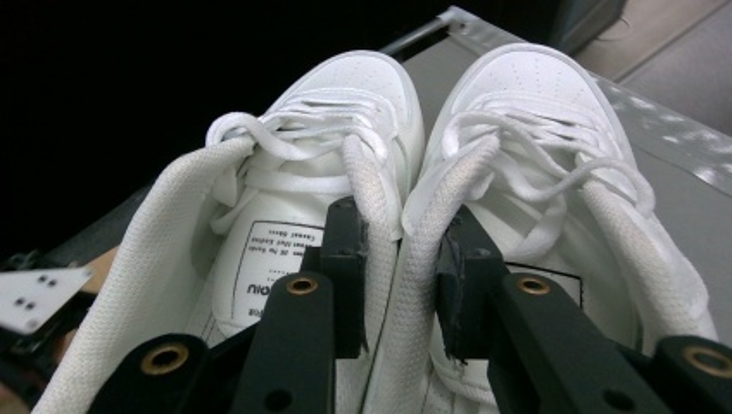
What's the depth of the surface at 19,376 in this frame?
29.1 cm
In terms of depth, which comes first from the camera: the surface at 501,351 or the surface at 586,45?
the surface at 501,351
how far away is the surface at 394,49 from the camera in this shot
37.2 cm
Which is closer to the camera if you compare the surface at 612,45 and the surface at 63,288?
the surface at 63,288
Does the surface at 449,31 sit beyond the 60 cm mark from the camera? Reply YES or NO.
NO
